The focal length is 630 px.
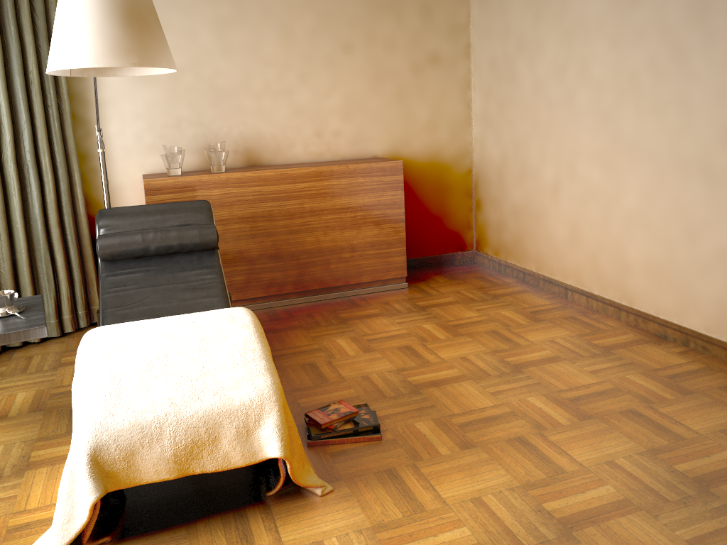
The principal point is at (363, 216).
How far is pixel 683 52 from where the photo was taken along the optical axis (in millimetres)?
2976

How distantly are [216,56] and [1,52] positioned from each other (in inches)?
50.4

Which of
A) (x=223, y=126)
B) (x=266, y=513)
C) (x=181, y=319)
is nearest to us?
(x=266, y=513)

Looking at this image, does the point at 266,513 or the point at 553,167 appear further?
the point at 553,167

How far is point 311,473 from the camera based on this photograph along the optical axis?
6.77ft

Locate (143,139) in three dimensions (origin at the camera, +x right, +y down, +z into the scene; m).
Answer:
(-1.44, -0.50, 4.09)

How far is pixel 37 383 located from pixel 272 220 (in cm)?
160

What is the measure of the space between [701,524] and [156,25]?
237 cm

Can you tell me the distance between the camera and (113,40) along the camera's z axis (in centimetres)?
211

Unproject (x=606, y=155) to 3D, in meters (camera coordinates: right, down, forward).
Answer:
(1.37, -0.34, 3.53)

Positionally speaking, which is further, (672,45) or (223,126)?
(223,126)

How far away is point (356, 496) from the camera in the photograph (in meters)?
2.02

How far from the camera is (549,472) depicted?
2107 millimetres

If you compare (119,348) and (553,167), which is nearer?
(119,348)

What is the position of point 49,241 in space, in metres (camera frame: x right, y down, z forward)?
(-1.83, 0.15, 3.66)

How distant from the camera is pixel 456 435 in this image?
7.79ft

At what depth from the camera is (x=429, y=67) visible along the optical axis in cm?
470

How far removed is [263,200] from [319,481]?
2.21 meters

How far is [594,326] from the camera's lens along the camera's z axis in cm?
346

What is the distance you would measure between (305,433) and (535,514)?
36.6 inches

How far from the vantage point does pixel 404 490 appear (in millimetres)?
2043

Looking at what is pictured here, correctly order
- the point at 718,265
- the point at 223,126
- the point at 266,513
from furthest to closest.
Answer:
1. the point at 223,126
2. the point at 718,265
3. the point at 266,513

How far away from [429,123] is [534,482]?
314cm
